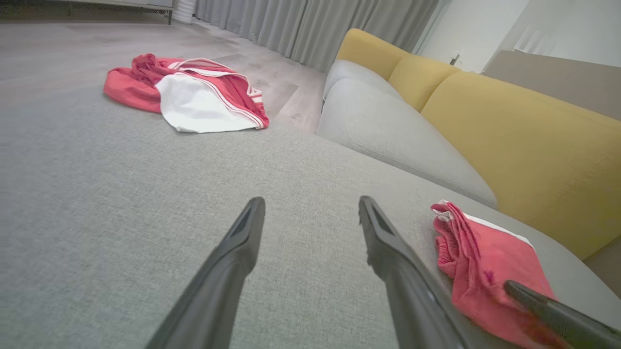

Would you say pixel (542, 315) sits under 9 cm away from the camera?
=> No.
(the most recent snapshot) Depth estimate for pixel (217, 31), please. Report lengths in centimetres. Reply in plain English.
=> Relative to the camera, pixel (217, 31) sits at a depth of 301.8 cm.
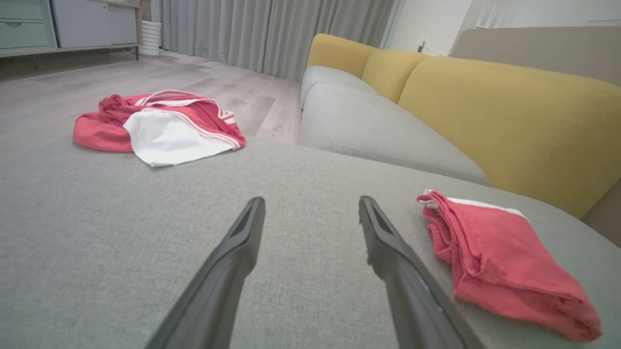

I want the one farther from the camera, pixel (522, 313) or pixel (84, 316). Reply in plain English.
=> Between pixel (522, 313) and pixel (84, 316), the more distant from the lens is pixel (522, 313).
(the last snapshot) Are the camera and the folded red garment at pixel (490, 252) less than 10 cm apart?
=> No.
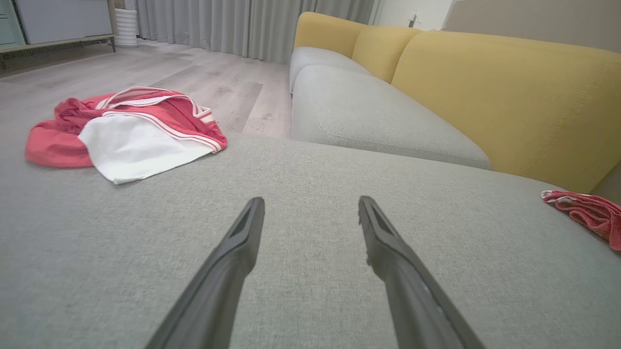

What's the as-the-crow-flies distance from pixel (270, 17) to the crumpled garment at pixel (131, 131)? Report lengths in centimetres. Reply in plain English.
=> The real-world distance between pixel (270, 17) and the crumpled garment at pixel (131, 131) is approximately 357.6 cm.
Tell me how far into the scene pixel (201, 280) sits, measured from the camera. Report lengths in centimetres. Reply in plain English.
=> The range from the camera to pixel (201, 280) is 6.4 cm.
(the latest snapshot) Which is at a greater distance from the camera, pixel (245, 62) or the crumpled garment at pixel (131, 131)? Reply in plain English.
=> Comparing the crumpled garment at pixel (131, 131) and pixel (245, 62), the more distant object is pixel (245, 62).
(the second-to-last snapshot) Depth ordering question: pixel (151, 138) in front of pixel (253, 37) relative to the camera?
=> Yes.
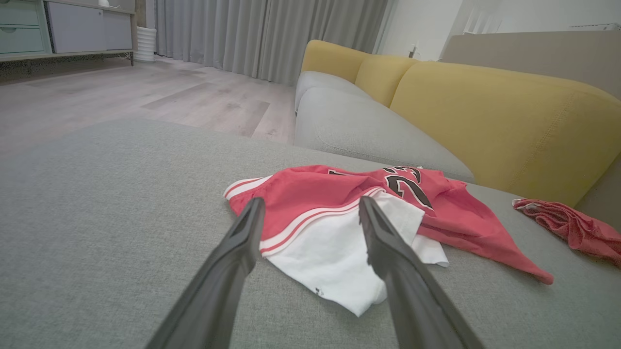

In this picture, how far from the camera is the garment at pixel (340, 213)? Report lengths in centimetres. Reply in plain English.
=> The range from the camera to the garment at pixel (340, 213) is 25.1 cm.
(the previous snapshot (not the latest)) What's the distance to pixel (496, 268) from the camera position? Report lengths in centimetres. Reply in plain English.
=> From the lens, pixel (496, 268) is about 24.0 cm away.
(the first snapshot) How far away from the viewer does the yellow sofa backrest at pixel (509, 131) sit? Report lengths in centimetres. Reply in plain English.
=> The range from the camera to the yellow sofa backrest at pixel (509, 131) is 84.3 cm.
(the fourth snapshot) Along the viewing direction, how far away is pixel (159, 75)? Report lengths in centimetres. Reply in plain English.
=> The image puts pixel (159, 75) at a depth of 227.3 cm.
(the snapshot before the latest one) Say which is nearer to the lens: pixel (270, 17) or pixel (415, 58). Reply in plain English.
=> Between pixel (270, 17) and pixel (415, 58), the lens is nearest to pixel (415, 58).
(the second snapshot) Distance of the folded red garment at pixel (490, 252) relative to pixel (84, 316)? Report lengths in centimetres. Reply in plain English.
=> The folded red garment at pixel (490, 252) lies at a distance from pixel (84, 316) of about 32.7 cm.
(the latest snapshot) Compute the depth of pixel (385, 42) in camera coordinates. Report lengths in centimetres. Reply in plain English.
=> The z-distance from the camera to pixel (385, 42) is 290.6 cm.
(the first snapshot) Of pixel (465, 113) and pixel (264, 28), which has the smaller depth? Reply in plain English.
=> Of the two, pixel (465, 113) and pixel (264, 28), the one nearest the camera is pixel (465, 113).
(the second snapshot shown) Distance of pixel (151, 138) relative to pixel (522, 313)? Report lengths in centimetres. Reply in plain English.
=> The actual distance between pixel (522, 313) and pixel (151, 138) is close to 45.4 cm.
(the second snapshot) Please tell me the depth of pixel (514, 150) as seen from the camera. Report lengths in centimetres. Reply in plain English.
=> From the lens, pixel (514, 150) is about 71.3 cm away.
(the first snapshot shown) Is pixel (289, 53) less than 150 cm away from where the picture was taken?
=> No.
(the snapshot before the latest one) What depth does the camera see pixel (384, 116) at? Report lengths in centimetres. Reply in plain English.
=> Pixel (384, 116) sits 71.7 cm from the camera.
